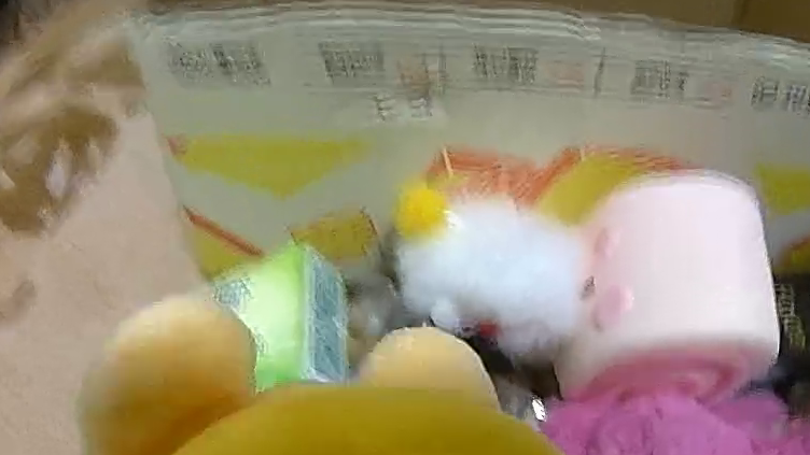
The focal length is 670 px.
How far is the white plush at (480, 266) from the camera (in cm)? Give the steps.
Physical span ≈ 5.1 cm
Opposite edges: (414, 239), (582, 308)
Span in the image = √((582 − 414)² + (308 − 239)²) = 182 px
Depth = focal length × physical span ÷ span in the image = 670 × 5.1 ÷ 182 = 18.8 cm
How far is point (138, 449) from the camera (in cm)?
9.0
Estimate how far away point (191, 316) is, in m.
0.09
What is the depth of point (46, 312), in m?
0.24
